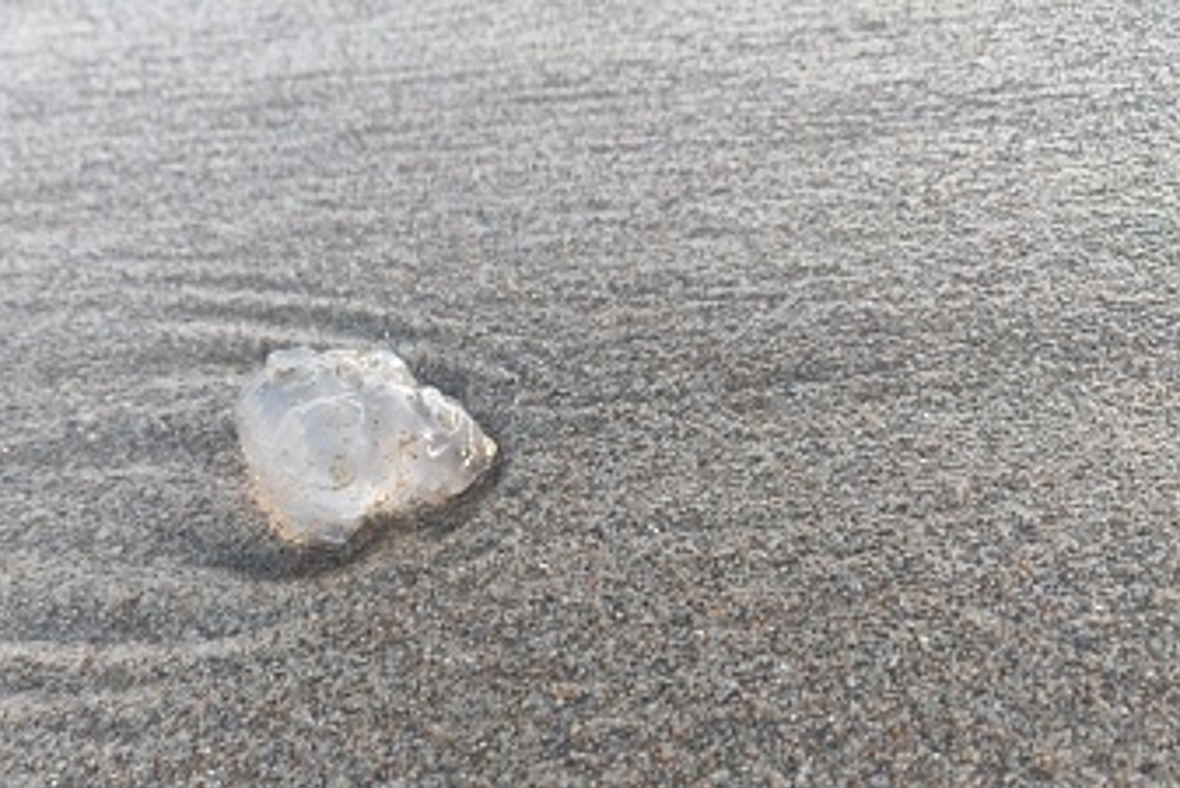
If I'm looking through this camera, how far away is the small pebble in sand located at (351, 443)? Reply in plain English.
I'd estimate 376 millimeters.
Would you say pixel (26, 639) or pixel (1129, 50) is farther from the camera? Reply in plain English.
Probably pixel (1129, 50).
Kindly provide the distance between the small pebble in sand located at (351, 443) and pixel (26, 639). Reply in plain English.
approx 70 millimeters
In this photo, does pixel (148, 611) lie less than 200 millimeters from the point the shot was taken from?
no
Measure how far pixel (1129, 50) and pixel (148, 611) are from each other. Reply in plain English.
~270 millimeters
Looking at this photo, what's the depth of pixel (169, 408)? Reply in plain English.
Pixel (169, 408) sits about 410 millimeters away.
